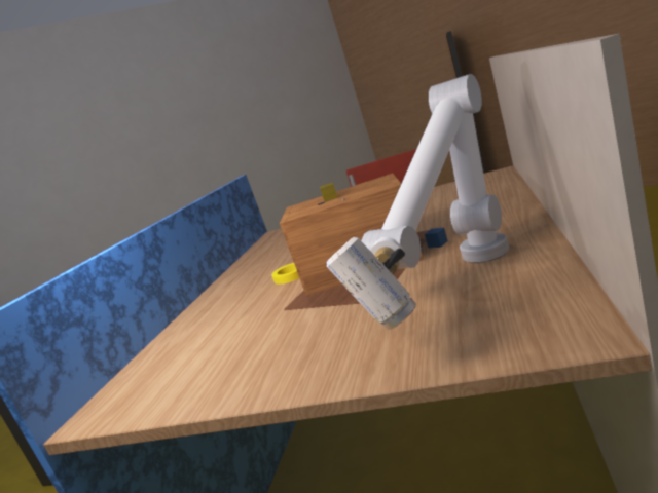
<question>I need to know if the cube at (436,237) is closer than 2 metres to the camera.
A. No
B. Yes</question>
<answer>B</answer>
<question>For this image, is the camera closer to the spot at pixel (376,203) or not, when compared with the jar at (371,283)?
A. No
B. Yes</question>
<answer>A</answer>
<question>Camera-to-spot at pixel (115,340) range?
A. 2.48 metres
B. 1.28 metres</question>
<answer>B</answer>
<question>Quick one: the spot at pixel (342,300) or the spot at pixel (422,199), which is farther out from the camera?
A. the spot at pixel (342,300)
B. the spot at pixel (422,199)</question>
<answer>A</answer>
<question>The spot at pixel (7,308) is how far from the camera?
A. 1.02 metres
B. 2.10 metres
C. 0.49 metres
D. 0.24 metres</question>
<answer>A</answer>
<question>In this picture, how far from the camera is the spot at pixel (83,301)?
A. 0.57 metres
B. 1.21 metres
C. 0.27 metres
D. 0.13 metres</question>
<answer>B</answer>
